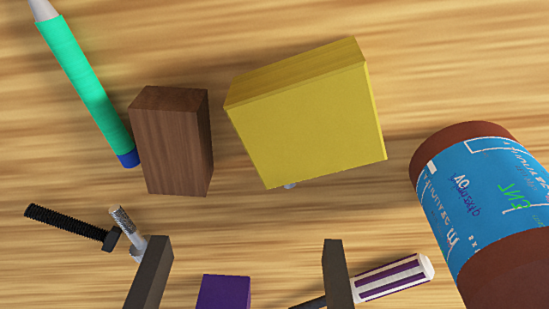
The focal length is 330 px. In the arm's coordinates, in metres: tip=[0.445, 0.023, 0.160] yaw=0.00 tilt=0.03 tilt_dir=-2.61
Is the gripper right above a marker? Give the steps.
Marker: at (84, 80)
Going straight down, the gripper lands at: (261, 137)
Error right in the picture: about -0.084 m
Error up in the picture: about 0.036 m
Picture right, in the arm's axes = (cos(yaw), sin(yaw)) = (cos(0.00), sin(0.00)) = (1.000, 0.000)
Picture up, in the arm's axes = (-sin(yaw), cos(yaw)) = (0.000, 1.000)
Move = error right * picture right + error up * picture up = -0.084 * (1.000, 0.000) + 0.036 * (0.000, 1.000) = (-0.084, 0.036) m
Target = tip + move = (0.445, 0.023) + (-0.084, 0.036) = (0.361, 0.059) m
Distance to move = sqrt((-0.084)^2 + 0.036^2) = 0.091 m
Lined up (within 0.02 m)? 0.091 >= 0.02, so no
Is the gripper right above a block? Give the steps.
Block: at (307, 114)
Going straight down, the gripper lands at: (261, 137)
Error right in the picture: about 0.021 m
Error up in the picture: about 0.034 m
Picture right, in the arm's axes = (cos(yaw), sin(yaw)) = (cos(0.00), sin(0.00)) = (1.000, 0.000)
Picture up, in the arm's axes = (-sin(yaw), cos(yaw)) = (0.000, 1.000)
Move = error right * picture right + error up * picture up = 0.021 * (1.000, 0.000) + 0.034 * (0.000, 1.000) = (0.021, 0.034) m
Target = tip + move = (0.445, 0.023) + (0.021, 0.034) = (0.466, 0.057) m
Distance to move = sqrt(0.021^2 + 0.034^2) = 0.040 m
Lined up (within 0.02 m)? 0.040 >= 0.02, so no
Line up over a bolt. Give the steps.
Bolt: at (130, 232)
Going straight down, the gripper lands at: (261, 137)
Error right in the picture: about -0.088 m
Error up in the picture: about -0.072 m
Picture right, in the arm's axes = (cos(yaw), sin(yaw)) = (cos(0.00), sin(0.00)) = (1.000, 0.000)
Picture up, in the arm's axes = (-sin(yaw), cos(yaw)) = (0.000, 1.000)
Move = error right * picture right + error up * picture up = -0.088 * (1.000, 0.000) + (-0.072) * (0.000, 1.000) = (-0.088, -0.072) m
Target = tip + move = (0.445, 0.023) + (-0.088, -0.072) = (0.357, -0.049) m
Distance to move = sqrt((-0.088)^2 + (-0.072)^2) = 0.114 m
Lined up to begin with (within 0.02 m)? 0.114 >= 0.02, so no
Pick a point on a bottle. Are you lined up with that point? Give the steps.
Bottle: at (486, 214)
Going straight down, the gripper lands at: (261, 137)
Error right in the picture: about 0.093 m
Error up in the picture: about 0.007 m, ignoring height (the point only appears below the landing spot because of the viewpoint)
Picture right, in the arm's axes = (cos(yaw), sin(yaw)) = (cos(0.00), sin(0.00)) = (1.000, 0.000)
Picture up, in the arm's axes = (-sin(yaw), cos(yaw)) = (0.000, 1.000)
Move = error right * picture right + error up * picture up = 0.093 * (1.000, 0.000) + 0.007 * (0.000, 1.000) = (0.093, 0.007) m
Target = tip + move = (0.445, 0.023) + (0.093, 0.007) = (0.538, 0.030) m
Distance to move = sqrt(0.093^2 + 0.007^2) = 0.093 m
Lined up (within 0.02 m)? 0.093 >= 0.02, so no
